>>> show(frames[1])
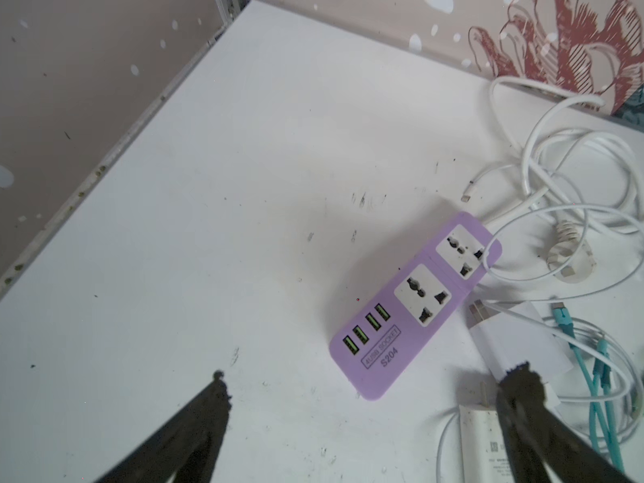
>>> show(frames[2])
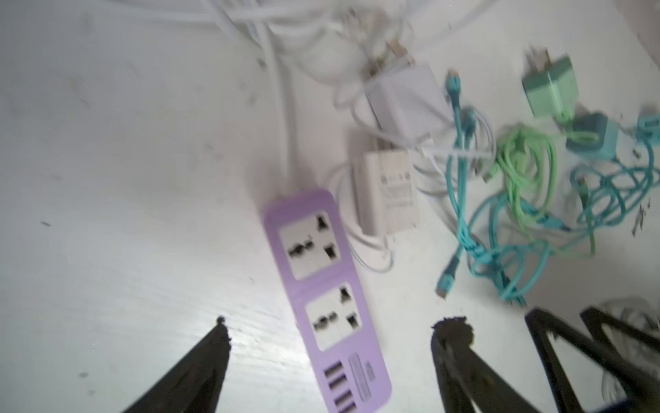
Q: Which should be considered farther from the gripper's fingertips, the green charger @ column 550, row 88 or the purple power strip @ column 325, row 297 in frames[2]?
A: The green charger.
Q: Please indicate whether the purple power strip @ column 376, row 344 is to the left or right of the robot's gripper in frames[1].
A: Right.
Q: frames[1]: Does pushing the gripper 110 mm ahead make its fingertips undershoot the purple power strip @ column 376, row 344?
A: No.
